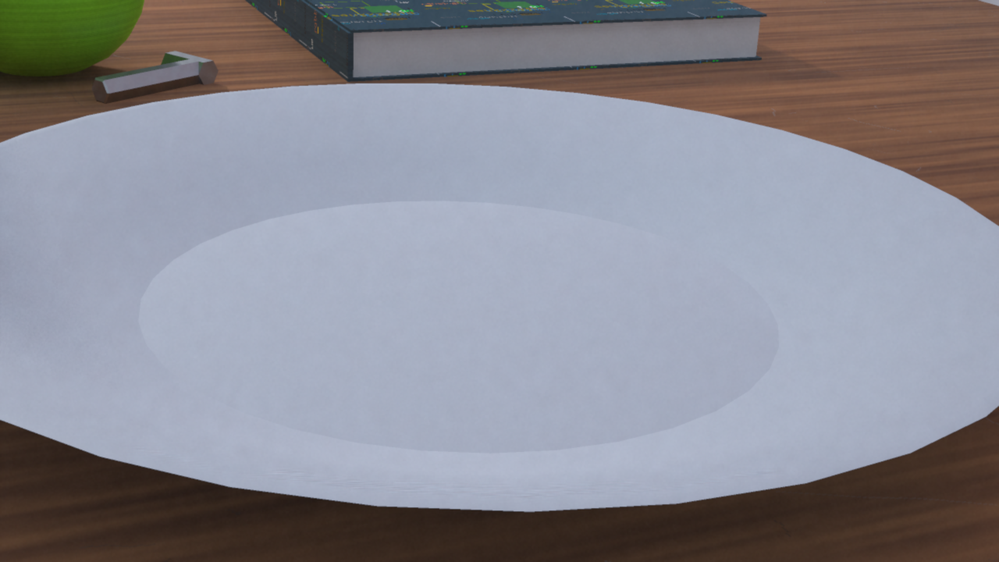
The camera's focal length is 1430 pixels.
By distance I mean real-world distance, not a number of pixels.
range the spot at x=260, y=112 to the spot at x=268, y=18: 21.7 centimetres
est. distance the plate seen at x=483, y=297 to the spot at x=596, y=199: 7.0 centimetres
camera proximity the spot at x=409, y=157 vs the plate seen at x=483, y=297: the plate seen at x=483, y=297
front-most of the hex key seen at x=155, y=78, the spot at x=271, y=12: the hex key seen at x=155, y=78
